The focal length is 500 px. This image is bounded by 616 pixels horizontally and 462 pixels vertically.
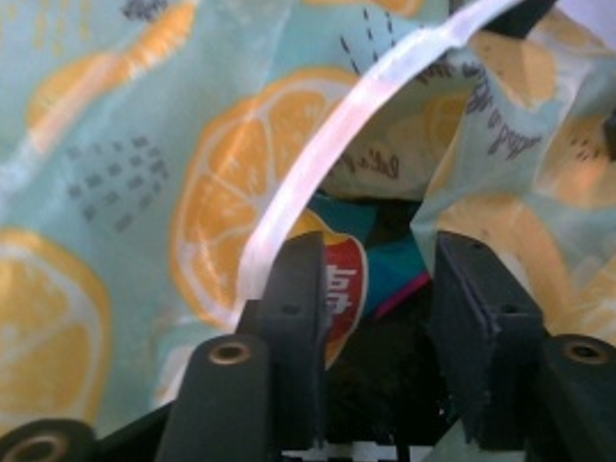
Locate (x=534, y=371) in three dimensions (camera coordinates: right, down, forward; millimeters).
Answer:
(33, 21, 71)

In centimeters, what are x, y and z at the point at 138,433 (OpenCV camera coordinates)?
(-2.2, 2.6, 6.5)

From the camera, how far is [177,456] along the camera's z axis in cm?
5.4

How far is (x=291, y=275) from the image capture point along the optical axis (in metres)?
0.088

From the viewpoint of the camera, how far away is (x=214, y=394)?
2.49 inches

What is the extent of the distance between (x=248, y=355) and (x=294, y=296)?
14 millimetres

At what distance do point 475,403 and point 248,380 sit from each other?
3.7cm

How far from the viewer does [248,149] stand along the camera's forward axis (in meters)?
0.117

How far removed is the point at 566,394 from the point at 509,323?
1.2 centimetres

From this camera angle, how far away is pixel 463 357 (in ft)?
0.270

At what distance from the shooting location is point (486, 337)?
72mm

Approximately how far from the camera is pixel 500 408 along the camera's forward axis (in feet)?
0.244

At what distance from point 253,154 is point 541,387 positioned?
7.6 cm

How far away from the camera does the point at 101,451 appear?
6.0cm

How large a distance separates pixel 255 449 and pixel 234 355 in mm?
18

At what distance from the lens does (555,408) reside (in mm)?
65

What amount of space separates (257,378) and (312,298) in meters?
0.018

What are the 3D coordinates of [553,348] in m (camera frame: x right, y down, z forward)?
(0.035, 0.017, 0.068)
